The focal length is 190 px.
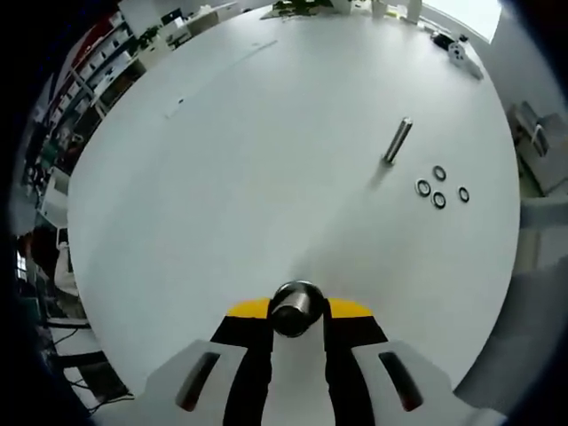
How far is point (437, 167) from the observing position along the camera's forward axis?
0.165 meters

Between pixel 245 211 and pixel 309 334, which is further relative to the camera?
pixel 245 211

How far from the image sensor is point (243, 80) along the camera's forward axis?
0.238 m

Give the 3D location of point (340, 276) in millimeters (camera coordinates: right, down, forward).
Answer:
(36, 49, 147)

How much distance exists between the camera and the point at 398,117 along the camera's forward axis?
18.8 cm

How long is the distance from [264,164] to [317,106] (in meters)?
0.103

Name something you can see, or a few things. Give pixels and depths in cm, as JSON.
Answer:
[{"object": "white table", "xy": [222, 177], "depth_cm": 18.5}, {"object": "threaded stud", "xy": [397, 140], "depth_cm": 13.5}]

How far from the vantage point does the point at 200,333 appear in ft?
0.466

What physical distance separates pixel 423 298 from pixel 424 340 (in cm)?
4.5

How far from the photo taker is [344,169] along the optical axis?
17.3cm

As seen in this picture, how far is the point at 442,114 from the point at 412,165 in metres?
0.142

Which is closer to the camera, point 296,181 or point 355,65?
point 296,181

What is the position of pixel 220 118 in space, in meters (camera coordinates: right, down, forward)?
(-0.102, -0.133, 0.214)

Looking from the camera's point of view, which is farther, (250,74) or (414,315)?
(250,74)

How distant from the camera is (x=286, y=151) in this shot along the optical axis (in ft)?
0.610

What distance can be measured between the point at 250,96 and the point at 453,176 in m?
0.284

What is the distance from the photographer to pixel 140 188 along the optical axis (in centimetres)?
20.0

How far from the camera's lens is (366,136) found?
183 mm
